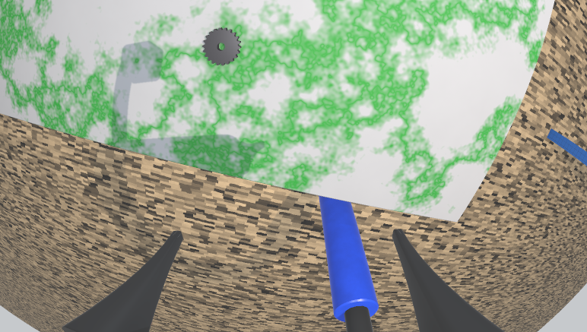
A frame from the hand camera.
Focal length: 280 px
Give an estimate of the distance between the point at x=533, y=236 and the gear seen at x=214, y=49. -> I'd say 2120 mm.
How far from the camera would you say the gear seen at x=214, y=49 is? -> The camera is 268 mm from the gear seen at x=214, y=49.
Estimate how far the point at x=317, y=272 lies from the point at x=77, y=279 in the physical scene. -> It comes to 1815 mm.
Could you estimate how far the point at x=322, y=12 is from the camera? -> That's 258 mm.
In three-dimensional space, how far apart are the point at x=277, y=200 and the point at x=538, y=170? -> It comes to 1399 mm.
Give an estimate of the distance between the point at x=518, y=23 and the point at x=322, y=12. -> 266 mm
